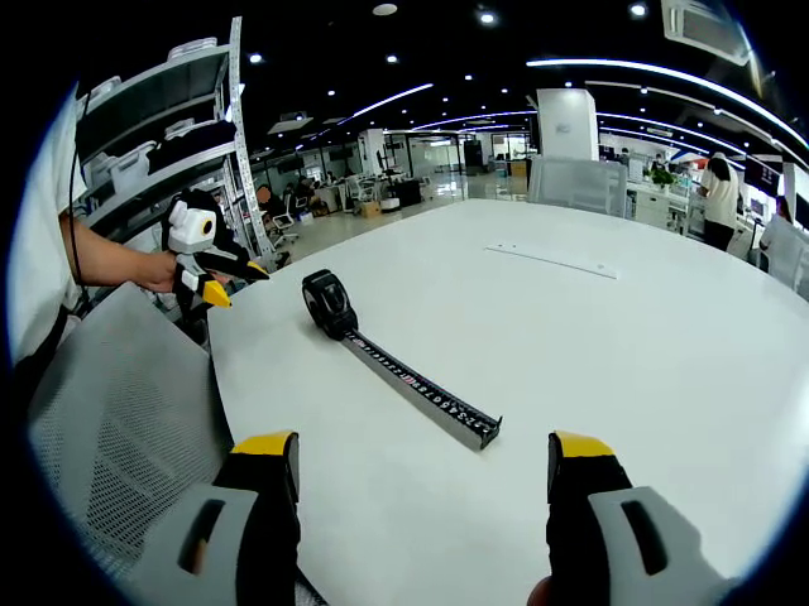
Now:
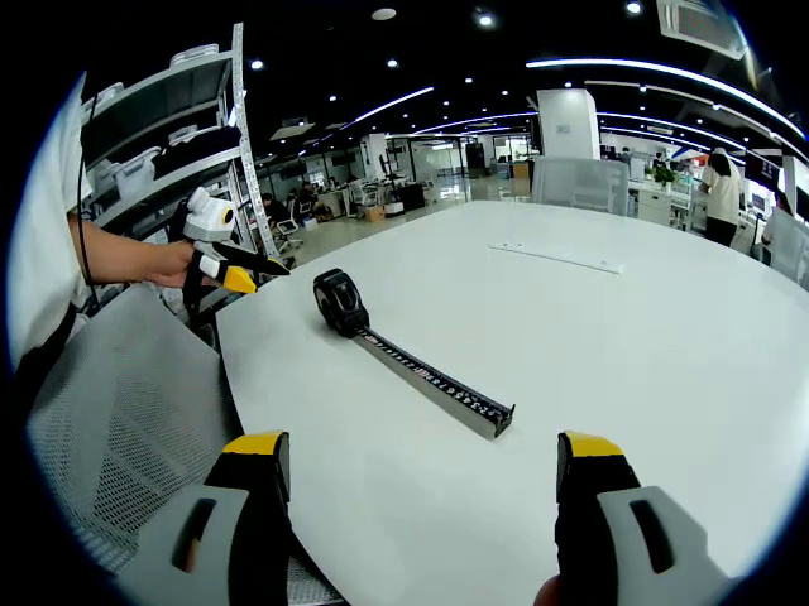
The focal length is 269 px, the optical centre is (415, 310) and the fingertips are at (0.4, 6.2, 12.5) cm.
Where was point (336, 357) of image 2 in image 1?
[324, 360]
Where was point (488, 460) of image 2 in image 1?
[475, 471]
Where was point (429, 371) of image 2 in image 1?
[416, 378]
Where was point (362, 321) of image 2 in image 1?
[350, 323]
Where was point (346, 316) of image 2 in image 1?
[335, 318]
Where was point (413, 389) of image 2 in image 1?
[400, 396]
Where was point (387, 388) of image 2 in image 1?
[374, 393]
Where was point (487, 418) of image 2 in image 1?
[473, 429]
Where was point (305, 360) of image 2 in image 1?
[293, 362]
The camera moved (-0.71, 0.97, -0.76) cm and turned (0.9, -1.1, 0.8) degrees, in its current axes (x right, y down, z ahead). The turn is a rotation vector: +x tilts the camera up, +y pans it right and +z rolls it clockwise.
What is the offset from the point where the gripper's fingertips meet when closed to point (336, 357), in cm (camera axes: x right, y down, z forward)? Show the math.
Same point in image 1: (324, 360)
Lens distortion: small
With the camera's turn undone = (324, 360) rotated by (-0.9, 1.1, -0.8) degrees = (330, 365)
Parallax in y = 365 − 357 = 8 px, too small to triangulate
Depth by eye ≈ 32.8 cm
Right of the camera ≈ -9.9 cm
Down from the camera ≈ 6.0 cm
Offset = (right, down, depth) − fingertips = (-9.9, 6.0, 32.8) − (0.4, 6.2, 12.5) = (-10.3, -0.2, 20.3) cm
Between the fingers? no
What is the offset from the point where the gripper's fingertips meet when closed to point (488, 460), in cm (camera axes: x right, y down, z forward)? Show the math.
Same point in image 1: (475, 471)
Lens distortion: too large to triangulate
Depth by eye ≈ 18.3 cm
Right of the camera ≈ 5.8 cm
Down from the camera ≈ 11.8 cm
Offset = (right, down, depth) − fingertips = (5.8, 11.8, 18.3) − (0.4, 6.2, 12.5) = (5.4, 5.6, 5.8) cm
Between the fingers? no
